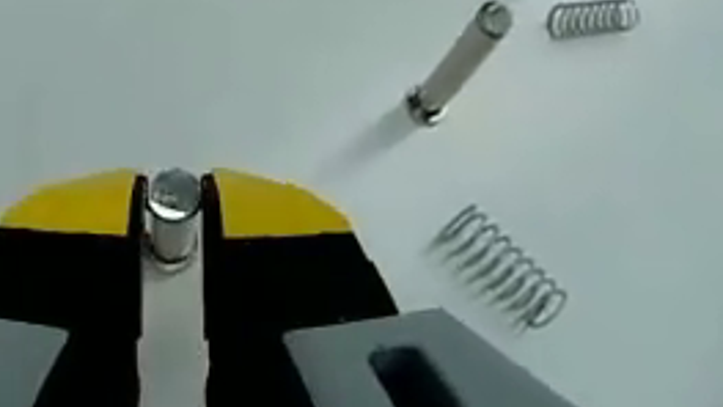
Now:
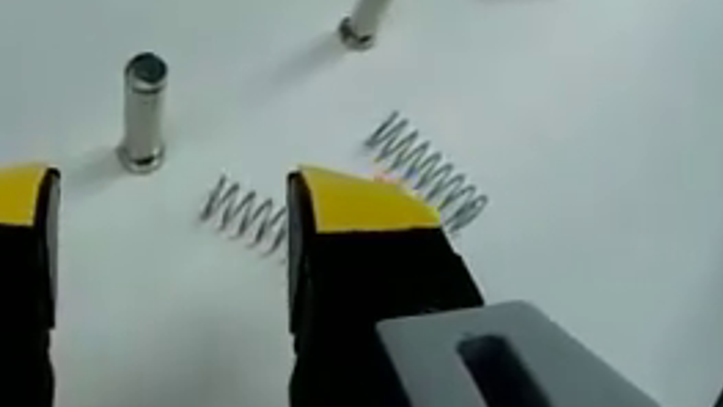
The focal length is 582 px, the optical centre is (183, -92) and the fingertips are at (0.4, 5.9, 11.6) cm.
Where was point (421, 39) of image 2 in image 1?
[492, 108]
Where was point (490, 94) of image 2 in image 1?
[565, 168]
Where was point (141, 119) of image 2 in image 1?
[165, 234]
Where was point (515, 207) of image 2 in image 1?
[589, 297]
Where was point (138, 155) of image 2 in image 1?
[167, 256]
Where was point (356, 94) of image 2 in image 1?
[427, 182]
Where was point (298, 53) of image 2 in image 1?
[360, 130]
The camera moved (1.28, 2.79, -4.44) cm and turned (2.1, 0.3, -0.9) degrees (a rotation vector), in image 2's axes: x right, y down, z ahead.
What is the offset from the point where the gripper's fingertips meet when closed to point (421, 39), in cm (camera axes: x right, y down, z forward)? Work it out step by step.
Match in image 1: (492, 108)
Lens distortion: too large to triangulate
Depth by eye: about 23.6 cm
Right of the camera: about 10.5 cm
Down from the camera: about 5.8 cm
Offset = (right, down, depth) - fingertips = (10.5, 5.8, 23.6) - (0.4, 5.9, 11.6) = (10.1, -0.1, 12.0) cm
Between the fingers? no
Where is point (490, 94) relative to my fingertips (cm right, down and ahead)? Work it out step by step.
Match in image 1: (565, 168)
Lens distortion: too large to triangulate
Depth by eye: about 21.4 cm
Right of the camera: about 13.1 cm
Down from the camera: about 8.0 cm
Offset = (right, down, depth) - fingertips = (13.1, 8.0, 21.4) - (0.4, 5.9, 11.6) = (12.7, 2.1, 9.8) cm
Between the fingers? no
